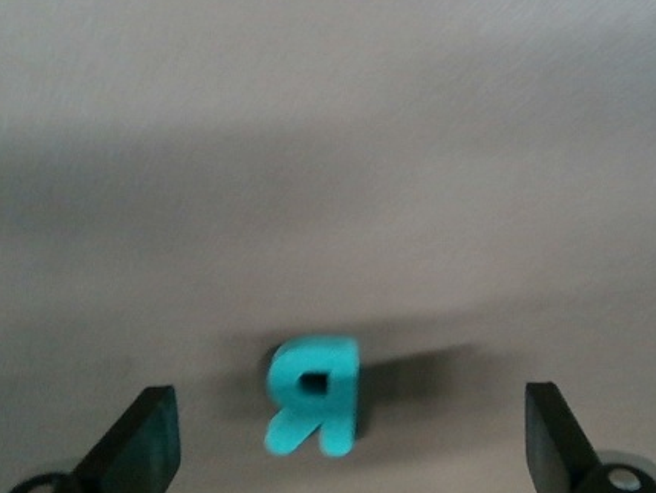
Horizontally, the blue letter is offset from the gripper to the left.
